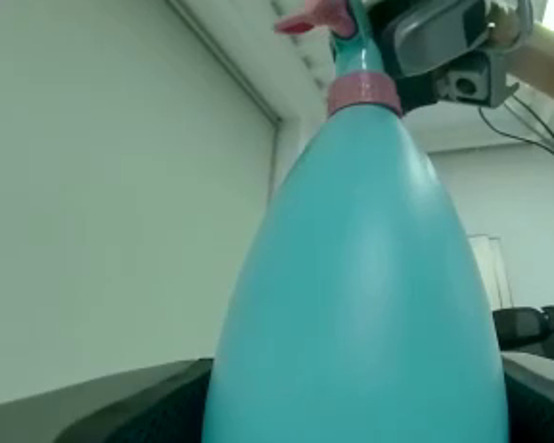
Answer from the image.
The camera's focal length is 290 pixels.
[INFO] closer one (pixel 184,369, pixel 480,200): pixel 184,369
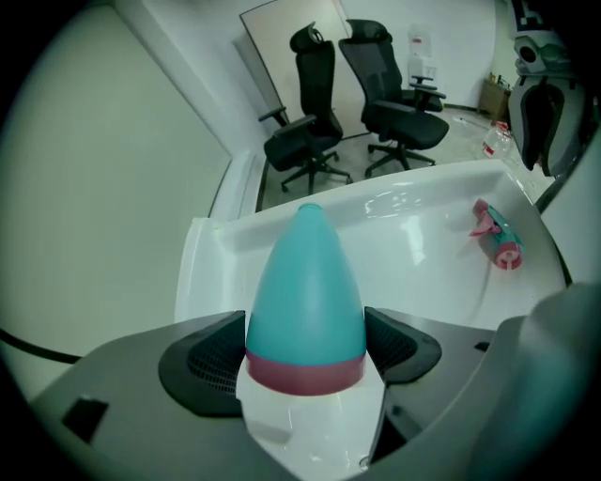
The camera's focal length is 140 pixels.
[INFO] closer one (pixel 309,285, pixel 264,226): pixel 309,285
